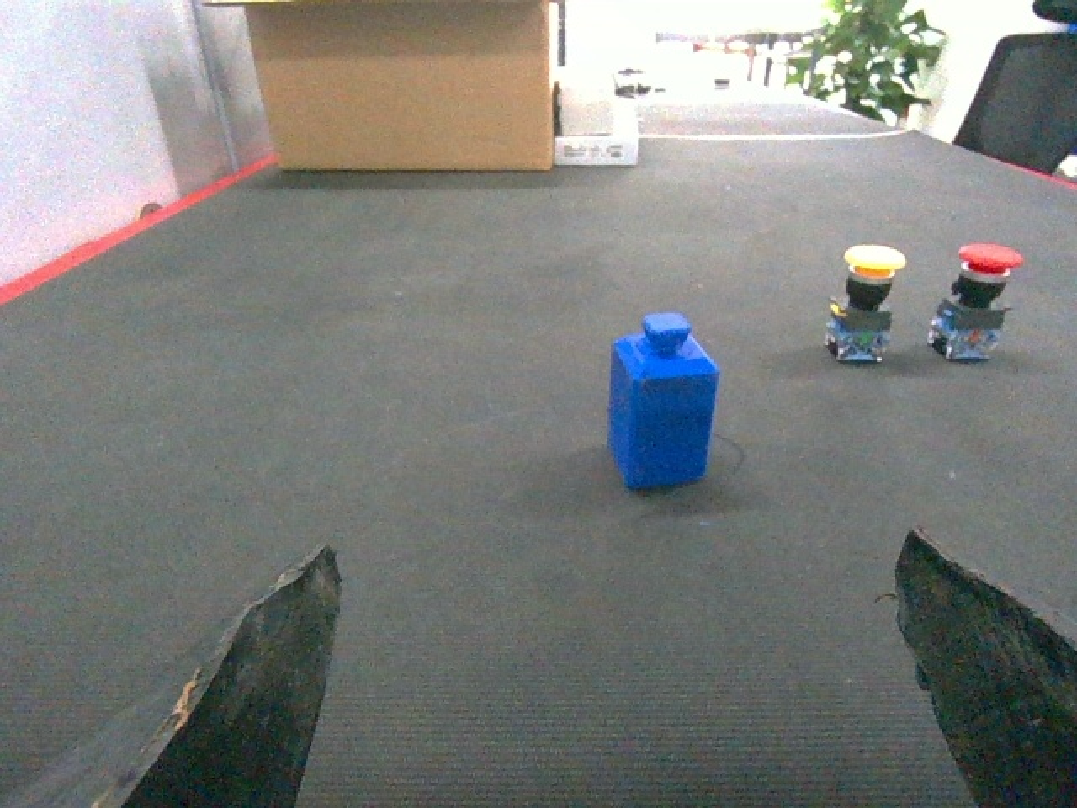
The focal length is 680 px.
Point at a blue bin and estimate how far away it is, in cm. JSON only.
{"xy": [663, 377], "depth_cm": 34.1}
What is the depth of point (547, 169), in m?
1.103
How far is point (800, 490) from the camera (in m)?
0.374
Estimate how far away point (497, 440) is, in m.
0.423
